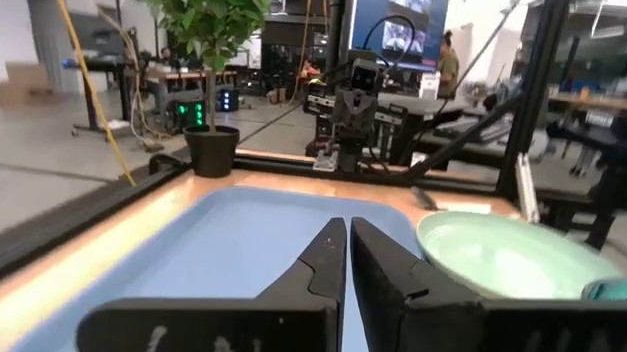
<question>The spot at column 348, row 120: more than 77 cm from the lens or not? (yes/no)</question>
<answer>no</answer>
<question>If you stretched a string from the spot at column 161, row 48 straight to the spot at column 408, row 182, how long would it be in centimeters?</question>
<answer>The straight-line distance between the spot at column 161, row 48 and the spot at column 408, row 182 is 533 cm.</answer>
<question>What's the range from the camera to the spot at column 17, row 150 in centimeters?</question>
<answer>The camera depth at the spot at column 17, row 150 is 342 cm.</answer>
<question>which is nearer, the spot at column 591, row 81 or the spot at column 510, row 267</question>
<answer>In the depth comparison of the spot at column 591, row 81 and the spot at column 510, row 267, the closer one is the spot at column 510, row 267.</answer>
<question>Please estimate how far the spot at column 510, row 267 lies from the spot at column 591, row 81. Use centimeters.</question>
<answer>The spot at column 591, row 81 lies at a distance from the spot at column 510, row 267 of about 485 cm.</answer>
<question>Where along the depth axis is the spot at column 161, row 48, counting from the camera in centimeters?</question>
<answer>The spot at column 161, row 48 sits 498 cm from the camera.</answer>
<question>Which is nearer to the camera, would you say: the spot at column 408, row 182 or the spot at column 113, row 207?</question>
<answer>Measured from the camera, the closer of the spot at column 408, row 182 and the spot at column 113, row 207 is the spot at column 113, row 207.</answer>
